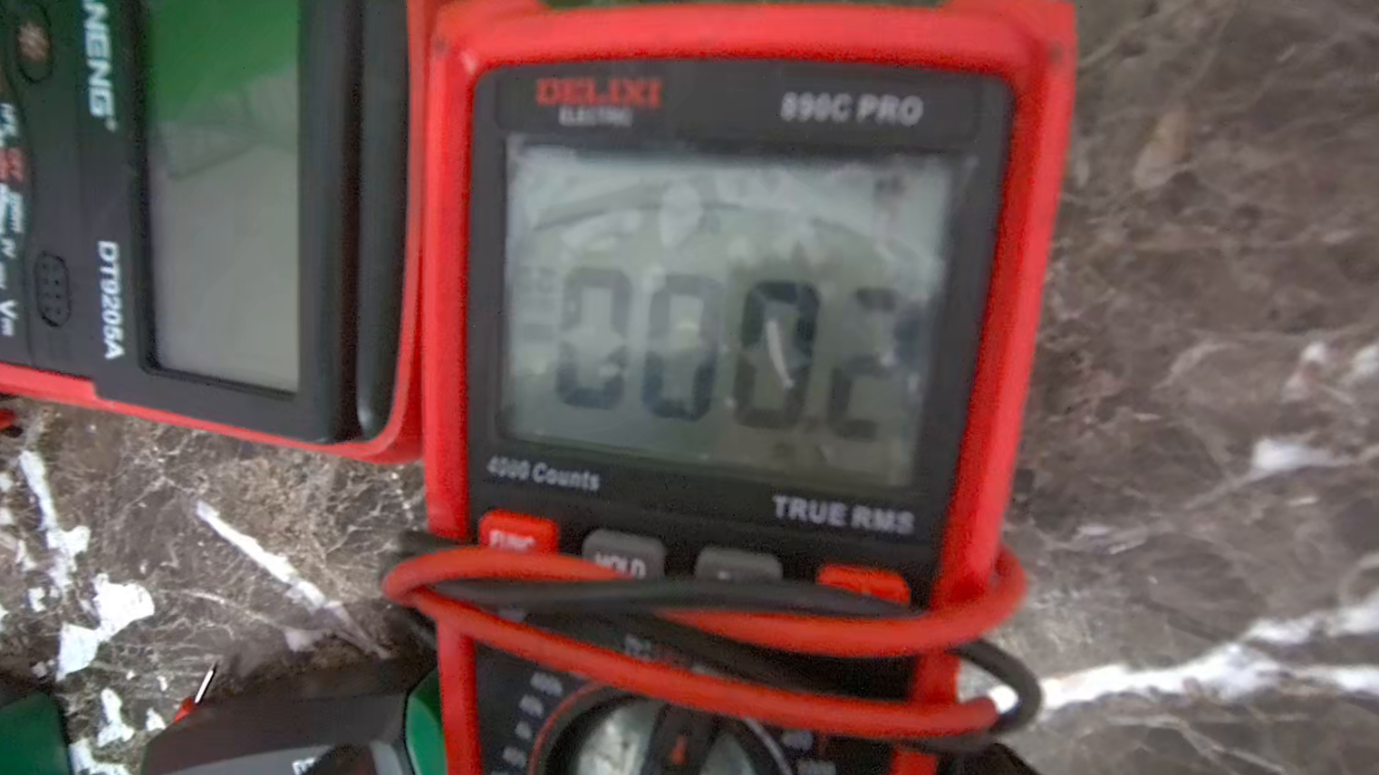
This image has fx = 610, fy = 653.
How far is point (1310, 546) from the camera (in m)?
0.113
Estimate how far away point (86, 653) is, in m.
0.181
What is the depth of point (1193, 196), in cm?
10.6
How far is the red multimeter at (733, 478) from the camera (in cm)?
7.9
